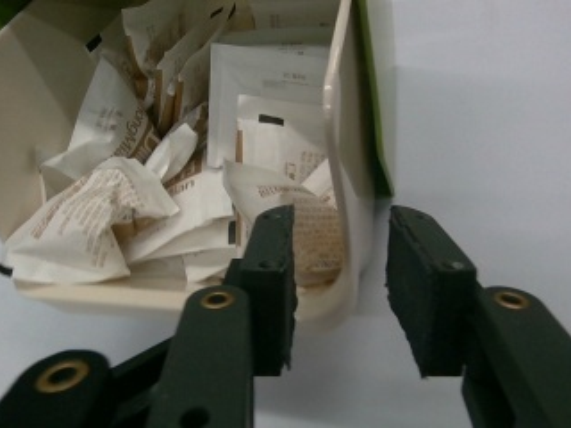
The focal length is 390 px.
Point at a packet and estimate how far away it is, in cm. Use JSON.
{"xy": [61, 248], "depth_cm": 13.7}
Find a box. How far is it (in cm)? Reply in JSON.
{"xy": [6, 102], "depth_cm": 14.4}
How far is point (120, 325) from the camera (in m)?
0.198
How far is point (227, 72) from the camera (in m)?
0.176
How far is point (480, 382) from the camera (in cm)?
6.9
